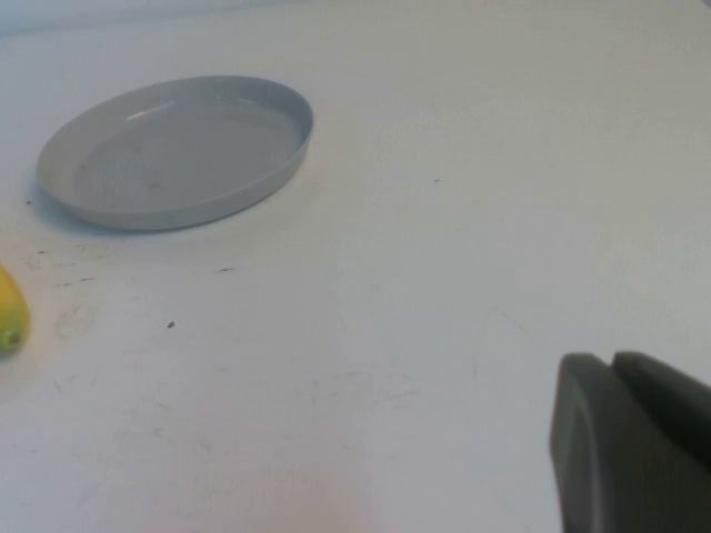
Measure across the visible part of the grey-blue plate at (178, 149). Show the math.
Real size ≈ 17.6 cm
Opposite edges: (37, 177), (310, 132)
Apparent size = √((310 - 37)² + (177 - 132)²) = 277 px
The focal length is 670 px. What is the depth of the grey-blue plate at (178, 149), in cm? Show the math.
Distance from the camera = focal length × real size / apparent size = 670 × 17.6 / 277 = 42.6 cm
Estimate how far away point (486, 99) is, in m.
0.500
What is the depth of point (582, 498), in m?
0.104
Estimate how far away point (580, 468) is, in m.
0.105
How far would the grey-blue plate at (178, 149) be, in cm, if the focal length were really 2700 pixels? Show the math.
Distance from the camera = focal length × real size / apparent size = 2700 × 17.6 / 277 = 171.6 cm
